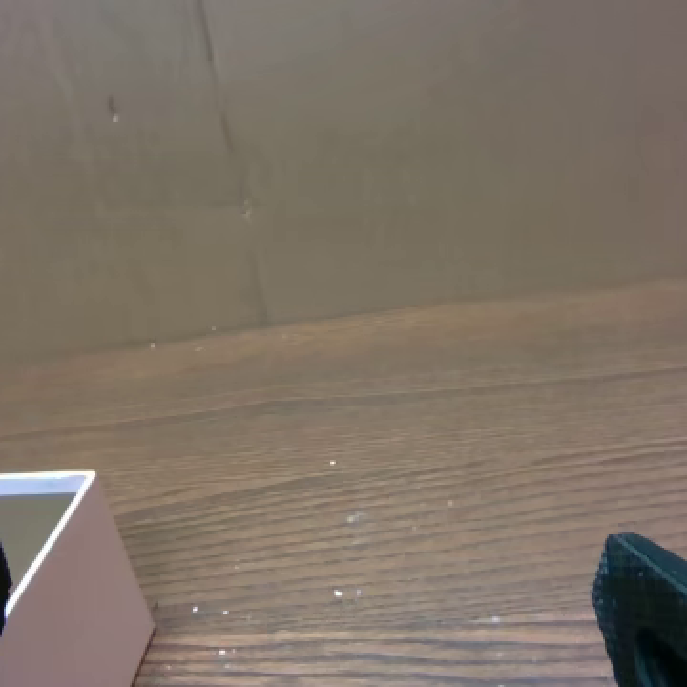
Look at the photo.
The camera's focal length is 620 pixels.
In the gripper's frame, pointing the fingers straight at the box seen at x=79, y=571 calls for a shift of 89 mm to the left and 122 mm down.
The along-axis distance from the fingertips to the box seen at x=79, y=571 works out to 120 mm.
